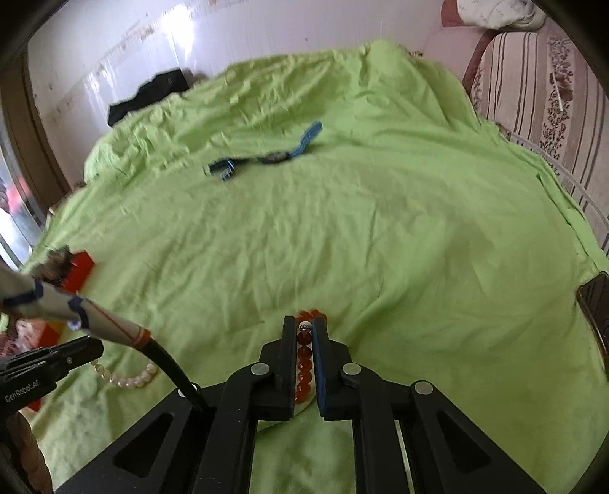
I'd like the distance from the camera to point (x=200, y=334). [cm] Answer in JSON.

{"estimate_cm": 16.5}

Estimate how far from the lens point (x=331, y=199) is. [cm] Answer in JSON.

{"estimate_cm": 25.0}

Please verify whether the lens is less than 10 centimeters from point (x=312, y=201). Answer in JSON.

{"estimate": false}

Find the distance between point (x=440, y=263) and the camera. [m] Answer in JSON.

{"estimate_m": 0.163}

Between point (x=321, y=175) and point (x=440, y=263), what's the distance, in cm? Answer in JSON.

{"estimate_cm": 19.2}

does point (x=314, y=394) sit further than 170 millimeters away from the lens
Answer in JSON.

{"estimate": false}

